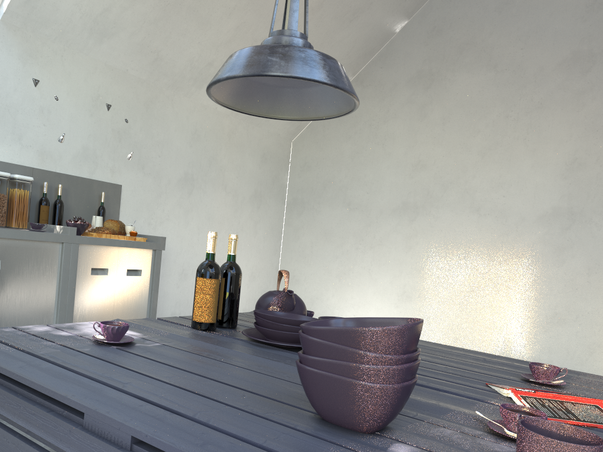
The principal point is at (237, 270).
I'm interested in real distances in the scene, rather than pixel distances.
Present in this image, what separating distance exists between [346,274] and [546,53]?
2668 mm

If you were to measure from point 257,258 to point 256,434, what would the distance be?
15.9 feet

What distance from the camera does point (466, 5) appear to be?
483 cm

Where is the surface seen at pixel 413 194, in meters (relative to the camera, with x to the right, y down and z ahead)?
(1.75, -0.75, 5.10)

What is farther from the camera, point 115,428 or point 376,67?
point 376,67

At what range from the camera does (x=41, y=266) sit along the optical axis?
3.08 m

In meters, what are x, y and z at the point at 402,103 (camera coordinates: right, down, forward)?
(1.68, -1.68, 5.19)

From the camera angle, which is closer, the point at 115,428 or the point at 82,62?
the point at 115,428

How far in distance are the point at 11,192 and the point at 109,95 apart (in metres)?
1.15

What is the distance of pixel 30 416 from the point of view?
100cm

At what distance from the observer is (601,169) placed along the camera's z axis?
4.16 meters

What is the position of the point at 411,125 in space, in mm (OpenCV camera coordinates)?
(1748, -1443, 5126)

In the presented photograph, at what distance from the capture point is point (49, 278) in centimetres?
313

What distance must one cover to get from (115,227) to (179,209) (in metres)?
1.09

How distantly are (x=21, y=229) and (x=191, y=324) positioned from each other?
6.80ft

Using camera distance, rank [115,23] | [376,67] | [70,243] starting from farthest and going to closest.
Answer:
1. [376,67]
2. [115,23]
3. [70,243]

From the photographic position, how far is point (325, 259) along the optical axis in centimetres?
569

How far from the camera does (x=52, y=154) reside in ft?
12.0

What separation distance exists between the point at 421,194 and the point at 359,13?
70.3 inches

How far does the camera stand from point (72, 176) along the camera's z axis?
3777 mm

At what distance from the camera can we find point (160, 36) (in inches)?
155

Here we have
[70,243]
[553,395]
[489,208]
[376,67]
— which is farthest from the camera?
[376,67]
